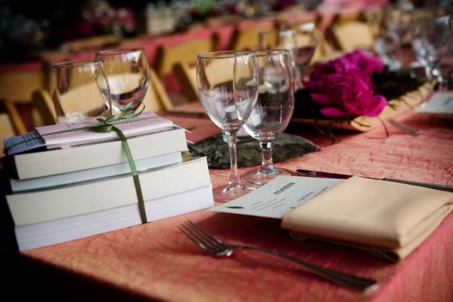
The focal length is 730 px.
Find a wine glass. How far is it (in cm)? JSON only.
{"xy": [228, 104], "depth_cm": 76.8}
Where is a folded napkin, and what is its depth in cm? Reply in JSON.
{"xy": [372, 215], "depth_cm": 66.9}
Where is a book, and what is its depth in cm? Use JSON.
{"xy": [107, 193], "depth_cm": 72.6}
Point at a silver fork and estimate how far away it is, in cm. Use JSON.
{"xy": [229, 250], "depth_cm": 67.3}
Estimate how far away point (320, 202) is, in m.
0.702
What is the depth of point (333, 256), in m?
0.656
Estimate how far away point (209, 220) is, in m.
0.753
